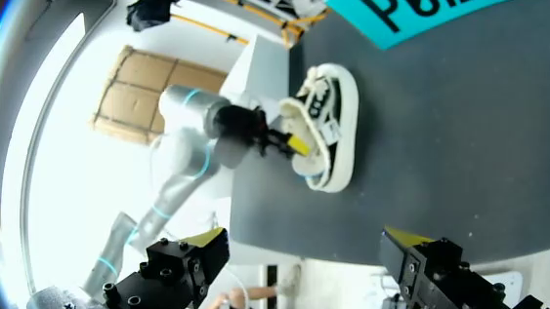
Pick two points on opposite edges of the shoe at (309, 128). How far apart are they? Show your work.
Physical size ≈ 13.5 cm
Edge pixels: (281, 128), (356, 128)
Size in the image = 356 - 281 = 75 px
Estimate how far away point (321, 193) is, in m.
0.392
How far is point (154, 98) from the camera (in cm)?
126.2
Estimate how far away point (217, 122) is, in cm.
36.3
